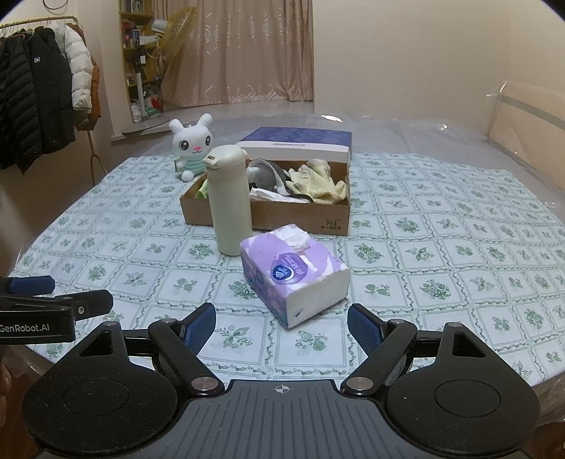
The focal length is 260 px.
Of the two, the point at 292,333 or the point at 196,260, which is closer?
the point at 292,333

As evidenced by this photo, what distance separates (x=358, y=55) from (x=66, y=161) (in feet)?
6.16

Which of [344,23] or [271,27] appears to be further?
[271,27]

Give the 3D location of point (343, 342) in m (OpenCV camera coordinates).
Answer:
(0.076, 0.124, 0.309)

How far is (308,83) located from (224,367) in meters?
2.15

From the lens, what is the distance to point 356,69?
47.97 inches

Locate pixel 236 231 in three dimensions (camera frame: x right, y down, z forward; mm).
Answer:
(-77, -20, 435)

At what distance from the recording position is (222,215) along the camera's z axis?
0.41 metres

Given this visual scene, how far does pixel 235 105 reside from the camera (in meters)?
1.95

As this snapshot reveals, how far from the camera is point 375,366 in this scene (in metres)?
0.07

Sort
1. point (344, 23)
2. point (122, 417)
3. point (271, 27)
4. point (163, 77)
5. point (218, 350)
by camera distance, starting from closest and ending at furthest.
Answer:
point (122, 417), point (218, 350), point (344, 23), point (271, 27), point (163, 77)

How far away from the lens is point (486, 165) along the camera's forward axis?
0.83 m

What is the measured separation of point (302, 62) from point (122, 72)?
143.3 cm

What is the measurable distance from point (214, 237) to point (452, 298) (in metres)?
0.44

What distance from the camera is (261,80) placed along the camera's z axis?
1.94 meters

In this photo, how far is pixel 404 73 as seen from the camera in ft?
3.89

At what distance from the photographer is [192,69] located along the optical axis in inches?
73.68

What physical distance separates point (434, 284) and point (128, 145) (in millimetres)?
1983

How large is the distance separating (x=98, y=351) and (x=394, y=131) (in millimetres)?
1322

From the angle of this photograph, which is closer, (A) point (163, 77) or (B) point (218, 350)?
(B) point (218, 350)

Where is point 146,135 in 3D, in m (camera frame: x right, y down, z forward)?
(-0.942, -0.748, 1.543)

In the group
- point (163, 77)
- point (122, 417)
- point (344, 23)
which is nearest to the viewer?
point (122, 417)

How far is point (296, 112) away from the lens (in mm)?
1541
